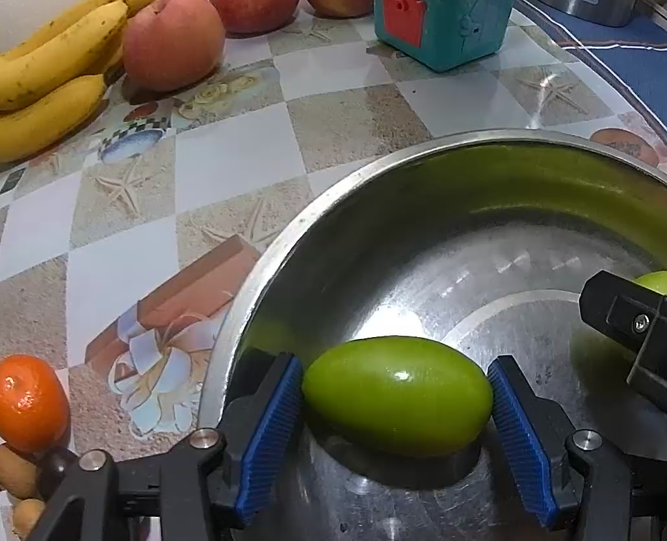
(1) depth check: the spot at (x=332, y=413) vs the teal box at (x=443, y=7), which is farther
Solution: The teal box at (x=443, y=7).
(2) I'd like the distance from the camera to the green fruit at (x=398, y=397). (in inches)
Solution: ~4.0 in.
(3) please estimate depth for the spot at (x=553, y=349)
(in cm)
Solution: ~13.6 cm.
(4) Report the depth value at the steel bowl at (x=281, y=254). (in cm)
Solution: ~12.9 cm.
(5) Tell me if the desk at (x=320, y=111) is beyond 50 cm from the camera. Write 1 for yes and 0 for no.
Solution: 0
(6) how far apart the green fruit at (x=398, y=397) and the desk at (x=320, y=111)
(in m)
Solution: ~0.166 m.
